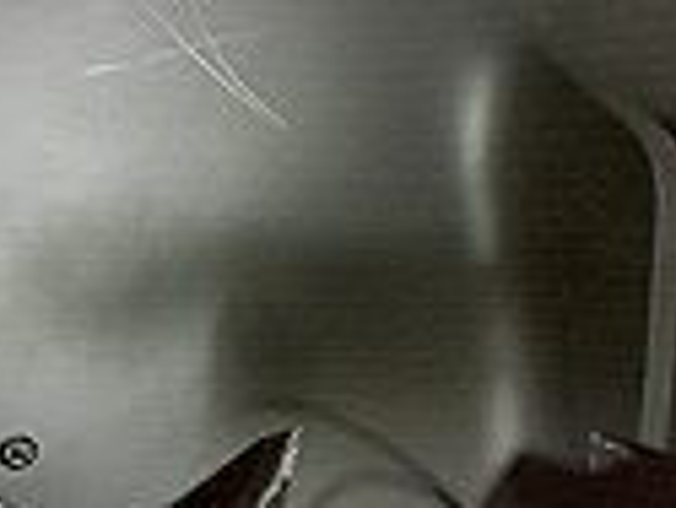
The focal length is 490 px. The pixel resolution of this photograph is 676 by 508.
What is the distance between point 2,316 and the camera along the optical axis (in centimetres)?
13.0

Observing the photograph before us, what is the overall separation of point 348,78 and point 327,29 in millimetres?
15

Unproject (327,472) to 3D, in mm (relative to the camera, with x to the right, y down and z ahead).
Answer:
(-3, 72, 157)

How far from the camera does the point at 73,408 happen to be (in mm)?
136

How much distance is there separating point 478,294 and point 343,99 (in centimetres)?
7.6

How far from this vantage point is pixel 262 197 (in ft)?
0.478

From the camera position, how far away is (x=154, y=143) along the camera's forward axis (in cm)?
13.7

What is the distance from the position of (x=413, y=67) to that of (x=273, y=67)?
0.044m

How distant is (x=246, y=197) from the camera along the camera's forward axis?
145 millimetres

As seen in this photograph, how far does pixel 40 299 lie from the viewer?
13.3cm

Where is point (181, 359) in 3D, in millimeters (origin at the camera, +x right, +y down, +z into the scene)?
(-46, 31, 143)

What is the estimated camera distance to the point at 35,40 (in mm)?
129

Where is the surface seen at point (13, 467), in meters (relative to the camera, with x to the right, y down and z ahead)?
(-0.089, 0.059, 0.135)

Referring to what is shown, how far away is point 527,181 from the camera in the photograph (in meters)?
0.152

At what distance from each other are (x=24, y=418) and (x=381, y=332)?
104 mm

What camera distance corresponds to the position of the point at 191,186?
5.54 inches

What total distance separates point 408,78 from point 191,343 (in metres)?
0.105

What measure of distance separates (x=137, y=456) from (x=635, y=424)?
14.7cm
